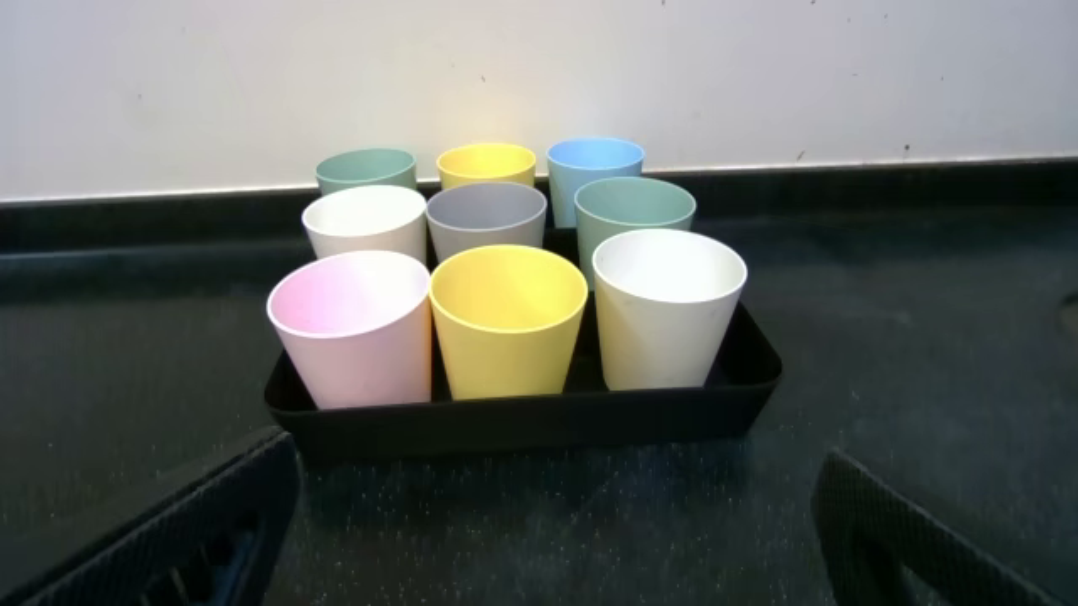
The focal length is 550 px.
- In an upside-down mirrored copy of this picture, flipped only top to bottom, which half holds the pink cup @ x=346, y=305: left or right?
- left
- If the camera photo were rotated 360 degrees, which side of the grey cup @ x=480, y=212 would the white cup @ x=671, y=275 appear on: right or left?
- right
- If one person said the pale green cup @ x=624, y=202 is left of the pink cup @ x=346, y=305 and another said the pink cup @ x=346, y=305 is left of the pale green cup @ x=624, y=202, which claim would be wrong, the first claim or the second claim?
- the first claim
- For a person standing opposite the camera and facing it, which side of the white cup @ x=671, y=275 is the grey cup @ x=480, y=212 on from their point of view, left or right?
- right
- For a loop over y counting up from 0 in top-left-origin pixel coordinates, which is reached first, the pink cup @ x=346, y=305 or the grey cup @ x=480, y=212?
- the grey cup
